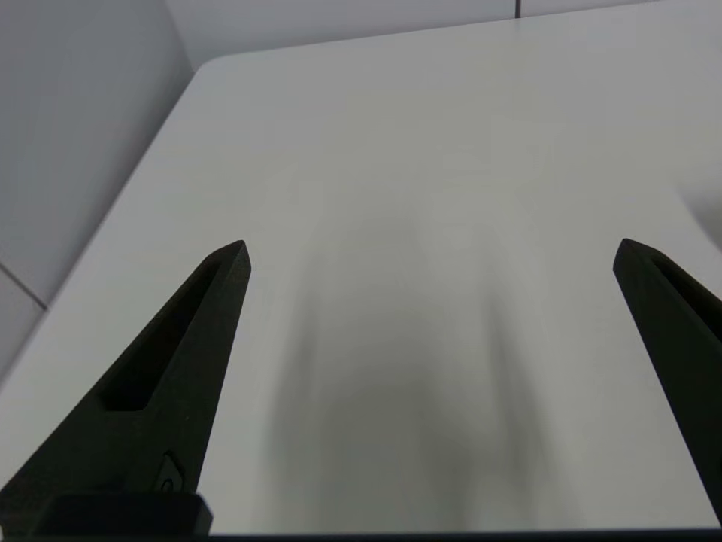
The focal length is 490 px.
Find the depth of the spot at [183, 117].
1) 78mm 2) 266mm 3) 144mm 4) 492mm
4
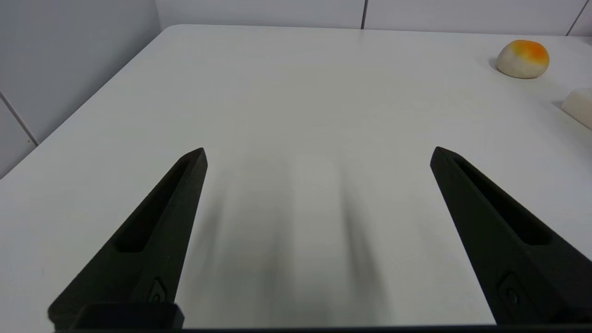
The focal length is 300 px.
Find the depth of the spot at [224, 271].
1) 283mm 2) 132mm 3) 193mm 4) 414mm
3
